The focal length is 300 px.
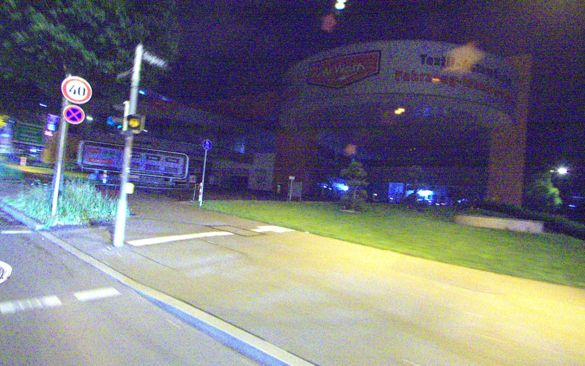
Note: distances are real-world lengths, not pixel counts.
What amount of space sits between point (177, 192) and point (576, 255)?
20205 millimetres

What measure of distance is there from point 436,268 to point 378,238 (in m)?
2.80

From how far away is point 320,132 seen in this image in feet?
154

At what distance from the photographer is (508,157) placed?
34330mm

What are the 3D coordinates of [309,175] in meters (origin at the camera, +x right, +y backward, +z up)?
(2.66, -50.76, 2.53)

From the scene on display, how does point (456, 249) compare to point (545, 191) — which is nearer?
point (456, 249)

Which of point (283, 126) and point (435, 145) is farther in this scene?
point (435, 145)

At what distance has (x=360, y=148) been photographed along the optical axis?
56.3 m

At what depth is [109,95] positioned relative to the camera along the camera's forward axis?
12.4 meters

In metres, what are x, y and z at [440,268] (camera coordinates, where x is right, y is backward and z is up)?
(3.27, -6.70, -1.65)

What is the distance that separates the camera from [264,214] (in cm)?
1234

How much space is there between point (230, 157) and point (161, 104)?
13079 millimetres

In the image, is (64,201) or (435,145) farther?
(435,145)

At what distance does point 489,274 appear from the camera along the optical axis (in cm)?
666

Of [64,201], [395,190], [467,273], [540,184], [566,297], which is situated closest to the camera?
[566,297]

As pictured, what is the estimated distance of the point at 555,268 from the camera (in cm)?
738

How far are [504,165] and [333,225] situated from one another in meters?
33.0

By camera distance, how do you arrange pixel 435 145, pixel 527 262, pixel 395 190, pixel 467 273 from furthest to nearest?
1. pixel 395 190
2. pixel 435 145
3. pixel 527 262
4. pixel 467 273

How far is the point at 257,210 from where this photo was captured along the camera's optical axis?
1327 cm

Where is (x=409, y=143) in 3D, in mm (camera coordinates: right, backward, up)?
(18611, -48248, 7416)

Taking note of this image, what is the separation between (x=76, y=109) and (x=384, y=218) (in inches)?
451

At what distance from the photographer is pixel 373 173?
2265 inches

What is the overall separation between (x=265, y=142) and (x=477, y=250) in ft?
172
